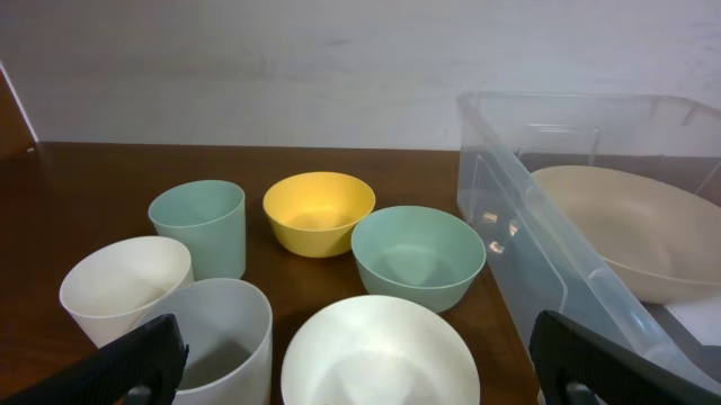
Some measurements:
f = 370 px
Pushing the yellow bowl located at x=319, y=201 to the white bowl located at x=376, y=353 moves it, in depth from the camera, closer
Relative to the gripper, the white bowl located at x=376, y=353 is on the right.
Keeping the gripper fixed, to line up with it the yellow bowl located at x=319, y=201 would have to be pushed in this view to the right.
